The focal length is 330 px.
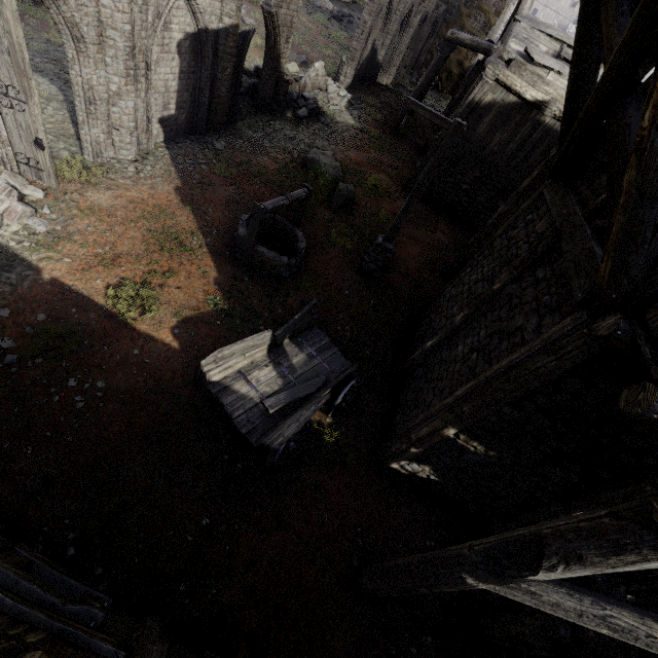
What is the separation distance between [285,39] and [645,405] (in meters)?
16.5

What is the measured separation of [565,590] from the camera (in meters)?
3.54

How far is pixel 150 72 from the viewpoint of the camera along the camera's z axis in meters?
9.16

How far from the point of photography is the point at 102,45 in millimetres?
7910

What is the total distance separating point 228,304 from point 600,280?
7.23m

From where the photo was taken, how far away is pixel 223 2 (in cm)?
983

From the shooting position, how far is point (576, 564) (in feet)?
9.28

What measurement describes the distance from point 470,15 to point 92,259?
115 feet

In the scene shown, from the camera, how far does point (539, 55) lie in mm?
11812

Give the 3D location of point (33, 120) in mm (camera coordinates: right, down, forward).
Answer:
(-6528, -4598, 7266)

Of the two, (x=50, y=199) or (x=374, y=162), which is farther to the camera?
(x=374, y=162)

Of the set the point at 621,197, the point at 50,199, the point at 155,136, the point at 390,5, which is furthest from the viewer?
the point at 390,5

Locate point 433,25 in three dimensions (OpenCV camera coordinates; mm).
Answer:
(8569, -24947, 27016)

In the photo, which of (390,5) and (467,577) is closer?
(467,577)

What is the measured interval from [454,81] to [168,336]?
35.0 metres

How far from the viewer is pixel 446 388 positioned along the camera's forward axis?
6.16 m

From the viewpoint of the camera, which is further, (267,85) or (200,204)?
(267,85)

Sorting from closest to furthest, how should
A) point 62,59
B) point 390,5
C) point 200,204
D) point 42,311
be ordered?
point 42,311, point 200,204, point 62,59, point 390,5

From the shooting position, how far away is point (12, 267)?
6.87 meters

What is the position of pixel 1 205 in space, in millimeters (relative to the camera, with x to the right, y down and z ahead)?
(-7123, -2695, 7156)

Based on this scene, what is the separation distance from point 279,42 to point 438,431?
15.2 meters

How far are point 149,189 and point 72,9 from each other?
3773 mm

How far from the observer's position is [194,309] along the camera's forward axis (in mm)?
7875
